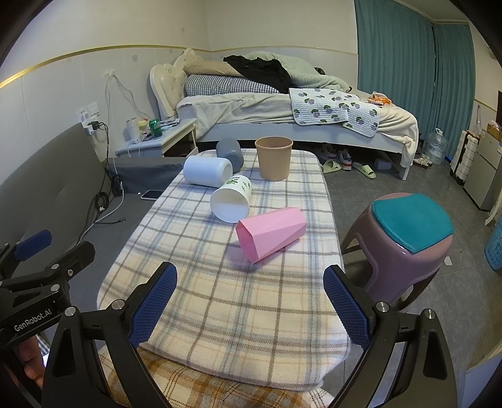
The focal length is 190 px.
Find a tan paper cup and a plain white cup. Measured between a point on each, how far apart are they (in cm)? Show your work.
Tan paper cup: at (272, 149), depth ≈ 40.3 cm
Plain white cup: at (211, 172), depth ≈ 41.2 cm
Offset across the image ≈ 14.1 cm
Depth offset = 41.2 - 40.3 = 0.9 cm
Straight-line distance = √(offset across the image² + depth offset²) = √(14.1² + 0.9²) = 14.1 cm
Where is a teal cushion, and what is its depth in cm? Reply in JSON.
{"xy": [412, 220], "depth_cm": 37.5}
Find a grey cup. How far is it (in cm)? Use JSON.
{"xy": [227, 147], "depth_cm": 48.0}
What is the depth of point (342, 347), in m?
0.17
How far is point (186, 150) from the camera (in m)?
1.36
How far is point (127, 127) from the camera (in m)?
0.97
